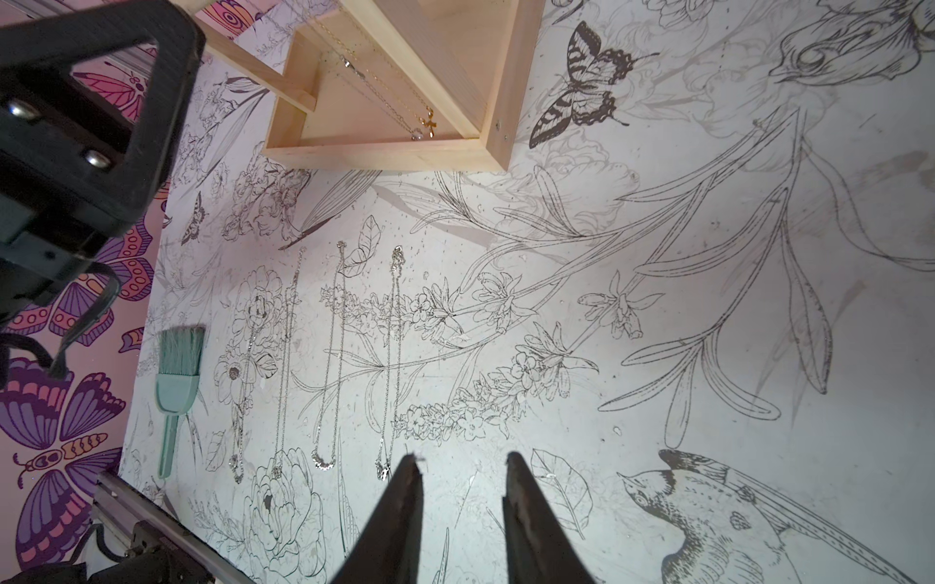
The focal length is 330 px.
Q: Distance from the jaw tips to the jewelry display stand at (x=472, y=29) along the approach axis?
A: 29.3 cm
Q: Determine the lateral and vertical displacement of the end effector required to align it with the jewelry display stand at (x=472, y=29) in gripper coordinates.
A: right: 0.9 cm; up: 14.8 cm
